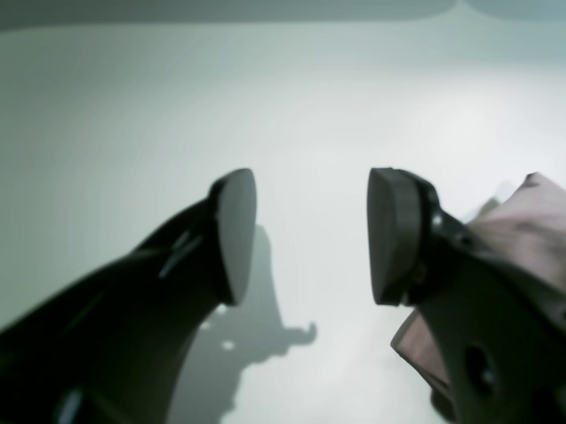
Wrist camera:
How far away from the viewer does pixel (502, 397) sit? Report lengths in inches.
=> 2.2 inches
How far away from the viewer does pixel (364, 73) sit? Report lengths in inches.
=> 13.0 inches
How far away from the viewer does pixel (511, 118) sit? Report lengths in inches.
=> 12.4 inches
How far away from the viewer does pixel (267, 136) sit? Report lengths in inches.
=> 12.0 inches
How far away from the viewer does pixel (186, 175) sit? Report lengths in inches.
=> 11.3 inches
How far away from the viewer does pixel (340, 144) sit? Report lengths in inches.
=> 12.0 inches
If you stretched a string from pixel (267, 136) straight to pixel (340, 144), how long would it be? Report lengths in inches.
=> 2.7 inches
